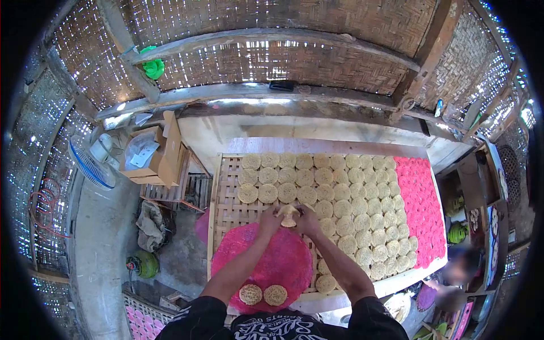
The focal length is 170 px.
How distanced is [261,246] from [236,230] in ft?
0.498

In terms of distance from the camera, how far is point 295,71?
0.674m

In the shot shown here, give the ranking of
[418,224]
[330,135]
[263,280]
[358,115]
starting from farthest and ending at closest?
[330,135] > [358,115] > [418,224] > [263,280]

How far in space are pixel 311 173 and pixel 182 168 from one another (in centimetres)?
75.2

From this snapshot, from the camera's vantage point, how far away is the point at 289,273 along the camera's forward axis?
1.689ft

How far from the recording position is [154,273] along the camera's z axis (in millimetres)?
939

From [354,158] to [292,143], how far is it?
0.296 m

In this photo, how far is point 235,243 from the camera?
0.559m

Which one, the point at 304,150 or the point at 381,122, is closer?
the point at 304,150

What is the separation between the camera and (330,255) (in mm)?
418

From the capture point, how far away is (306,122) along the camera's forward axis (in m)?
0.836

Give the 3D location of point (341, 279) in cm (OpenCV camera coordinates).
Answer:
(18.0, 29.3, 36.0)

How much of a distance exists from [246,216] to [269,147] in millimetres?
321

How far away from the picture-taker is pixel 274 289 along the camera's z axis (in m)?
0.485

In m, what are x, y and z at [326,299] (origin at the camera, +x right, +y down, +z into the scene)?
(0.201, 0.493, 0.488)

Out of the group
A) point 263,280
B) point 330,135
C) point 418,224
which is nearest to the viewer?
point 263,280

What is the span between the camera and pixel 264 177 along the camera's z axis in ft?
2.287

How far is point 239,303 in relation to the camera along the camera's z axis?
0.458m

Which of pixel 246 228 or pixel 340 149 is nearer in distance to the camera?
pixel 246 228

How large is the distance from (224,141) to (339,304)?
98.9 cm

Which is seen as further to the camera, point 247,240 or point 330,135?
point 330,135

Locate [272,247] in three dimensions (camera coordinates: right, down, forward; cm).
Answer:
(-0.1, 27.9, 56.5)

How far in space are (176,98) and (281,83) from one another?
19.93 inches
